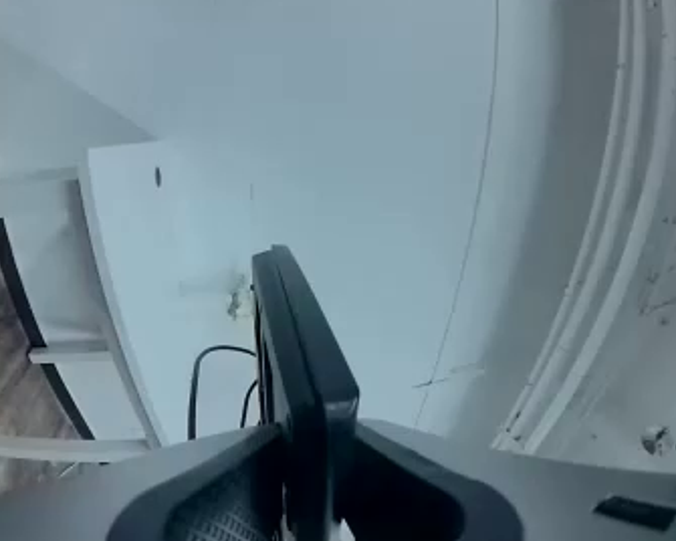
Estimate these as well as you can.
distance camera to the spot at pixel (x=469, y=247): 1571 millimeters
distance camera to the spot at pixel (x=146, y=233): 723 millimeters
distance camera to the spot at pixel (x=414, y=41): 1048 millimeters
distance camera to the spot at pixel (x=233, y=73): 903 millimeters
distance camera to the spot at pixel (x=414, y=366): 1828 millimeters
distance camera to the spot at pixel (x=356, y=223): 1294 millimeters
